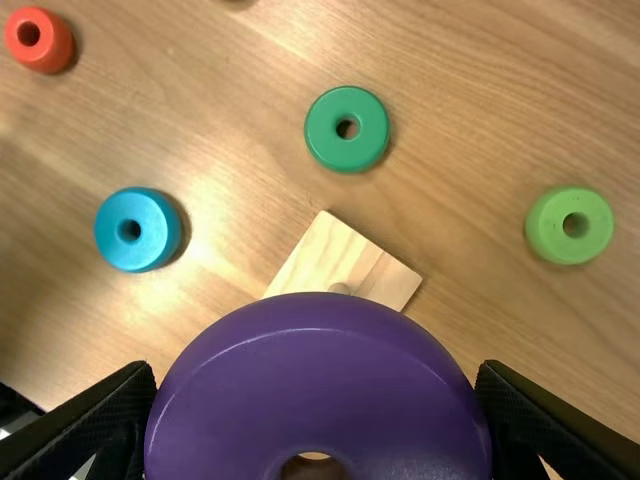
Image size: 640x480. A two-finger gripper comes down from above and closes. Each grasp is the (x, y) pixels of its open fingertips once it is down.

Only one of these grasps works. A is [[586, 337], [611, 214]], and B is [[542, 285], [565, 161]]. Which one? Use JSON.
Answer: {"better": "B", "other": "slips"}

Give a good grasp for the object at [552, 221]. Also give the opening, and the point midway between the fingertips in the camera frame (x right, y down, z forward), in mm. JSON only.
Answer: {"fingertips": [[556, 276], [565, 171]], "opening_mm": 73, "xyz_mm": [171, -12, 266]}

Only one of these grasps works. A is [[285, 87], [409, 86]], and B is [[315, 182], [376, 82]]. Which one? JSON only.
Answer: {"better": "B", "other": "slips"}

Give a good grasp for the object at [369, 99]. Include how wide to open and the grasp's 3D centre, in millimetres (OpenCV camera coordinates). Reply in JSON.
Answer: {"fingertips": [[291, 132], [402, 134]], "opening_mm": 78, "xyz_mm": [23, -76, 273]}

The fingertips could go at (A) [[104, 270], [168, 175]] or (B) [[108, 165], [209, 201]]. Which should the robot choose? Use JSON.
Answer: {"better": "A", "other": "slips"}

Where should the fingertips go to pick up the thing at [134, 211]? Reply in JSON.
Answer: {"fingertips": [[137, 173], [148, 284]]}

